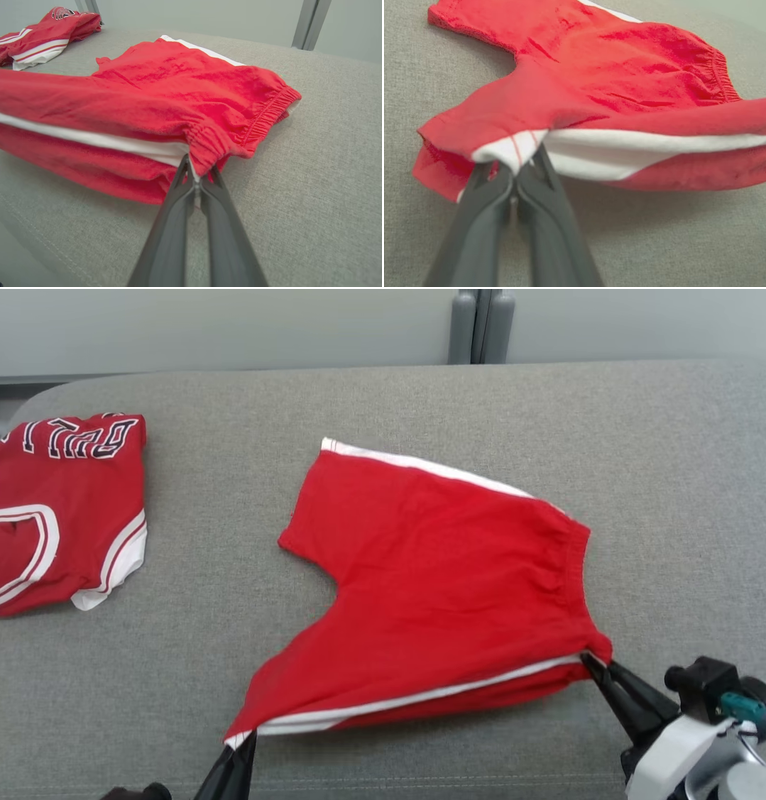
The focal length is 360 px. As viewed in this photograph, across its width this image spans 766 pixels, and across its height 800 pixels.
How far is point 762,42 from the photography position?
2.166 feet

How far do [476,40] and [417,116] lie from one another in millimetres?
106

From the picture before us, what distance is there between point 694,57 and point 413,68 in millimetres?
293

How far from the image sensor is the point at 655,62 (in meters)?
0.371

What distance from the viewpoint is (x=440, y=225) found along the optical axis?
20.7 centimetres

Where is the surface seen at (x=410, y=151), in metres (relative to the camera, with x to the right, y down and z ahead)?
(-0.107, 0.006, 0.218)

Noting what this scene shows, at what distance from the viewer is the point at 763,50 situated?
63.2cm

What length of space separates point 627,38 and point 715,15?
344 millimetres

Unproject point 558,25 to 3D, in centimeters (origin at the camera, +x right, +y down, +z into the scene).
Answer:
(-1.6, -11.6, 34.7)

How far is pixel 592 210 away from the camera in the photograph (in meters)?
0.266

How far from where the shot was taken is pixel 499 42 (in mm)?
303

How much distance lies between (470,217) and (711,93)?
341 mm

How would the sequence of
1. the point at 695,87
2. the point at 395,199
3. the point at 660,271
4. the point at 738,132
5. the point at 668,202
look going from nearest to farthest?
the point at 395,199 → the point at 738,132 → the point at 660,271 → the point at 668,202 → the point at 695,87

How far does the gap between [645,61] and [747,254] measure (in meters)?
0.190

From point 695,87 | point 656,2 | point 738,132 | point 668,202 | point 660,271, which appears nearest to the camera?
point 738,132

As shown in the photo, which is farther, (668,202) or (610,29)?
(610,29)

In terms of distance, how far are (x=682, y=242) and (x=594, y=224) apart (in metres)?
0.078

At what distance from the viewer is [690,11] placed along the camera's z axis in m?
0.614

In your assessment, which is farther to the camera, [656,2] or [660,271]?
[656,2]

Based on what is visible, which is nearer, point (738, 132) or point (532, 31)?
point (738, 132)

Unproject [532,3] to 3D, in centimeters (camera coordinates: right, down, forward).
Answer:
(-4.2, -14.0, 34.6)

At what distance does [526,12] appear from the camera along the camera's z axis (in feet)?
1.102

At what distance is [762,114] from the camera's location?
0.237 meters
